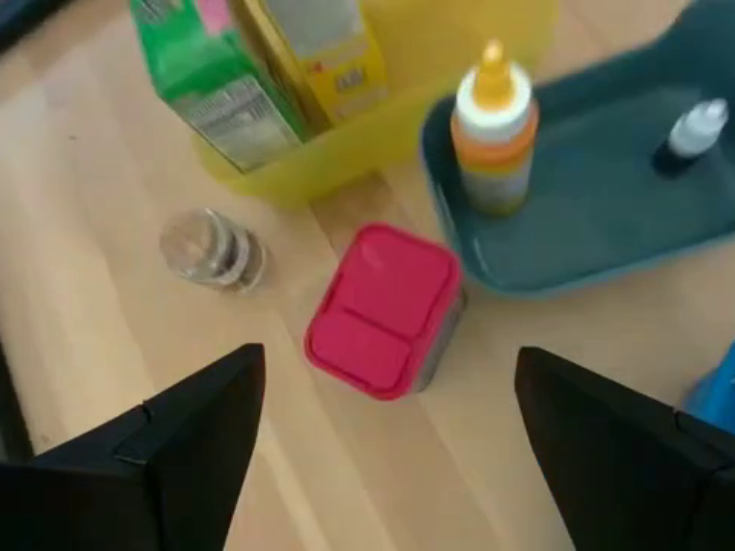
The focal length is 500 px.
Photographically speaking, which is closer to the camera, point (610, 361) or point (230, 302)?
point (610, 361)

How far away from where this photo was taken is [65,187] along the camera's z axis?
13.78 inches

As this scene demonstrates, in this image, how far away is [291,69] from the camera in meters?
0.246

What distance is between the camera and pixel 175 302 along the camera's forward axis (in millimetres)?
311

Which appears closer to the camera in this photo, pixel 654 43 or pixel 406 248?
pixel 406 248

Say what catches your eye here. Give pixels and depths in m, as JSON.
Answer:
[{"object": "red box", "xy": [383, 308], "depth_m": 0.197}]

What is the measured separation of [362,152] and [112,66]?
231mm

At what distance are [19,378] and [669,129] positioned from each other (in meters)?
0.427

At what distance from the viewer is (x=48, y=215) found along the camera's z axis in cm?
34.9

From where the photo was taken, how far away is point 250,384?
92 mm

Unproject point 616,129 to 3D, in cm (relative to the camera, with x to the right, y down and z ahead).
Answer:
(13.1, -7.7, 26.8)

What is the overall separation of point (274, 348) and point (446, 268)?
136mm

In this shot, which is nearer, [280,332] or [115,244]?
[280,332]

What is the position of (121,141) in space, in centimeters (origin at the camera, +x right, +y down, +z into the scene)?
(-17.7, -9.6, 34.7)

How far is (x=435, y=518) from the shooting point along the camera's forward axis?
25.3cm

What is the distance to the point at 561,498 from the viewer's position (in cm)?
9.0

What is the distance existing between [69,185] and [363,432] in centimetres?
27.4

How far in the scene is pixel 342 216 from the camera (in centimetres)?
29.7
